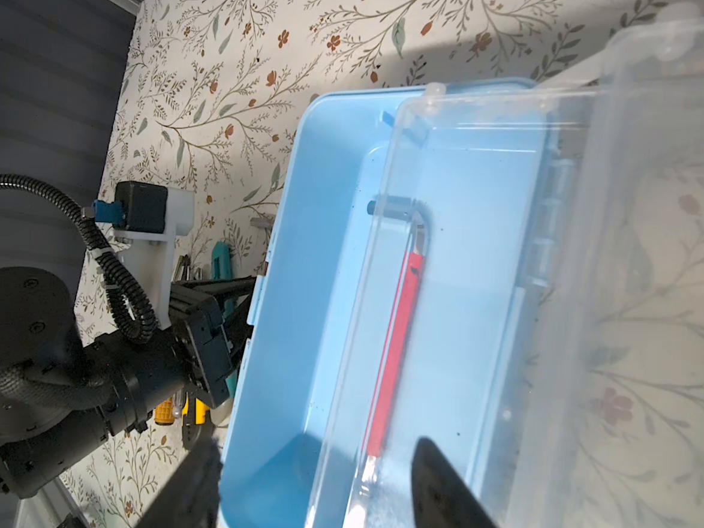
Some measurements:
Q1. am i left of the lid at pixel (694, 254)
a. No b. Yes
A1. b

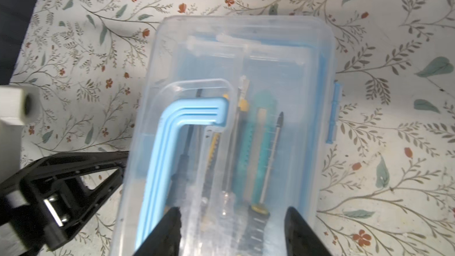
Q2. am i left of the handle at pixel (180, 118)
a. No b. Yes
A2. a

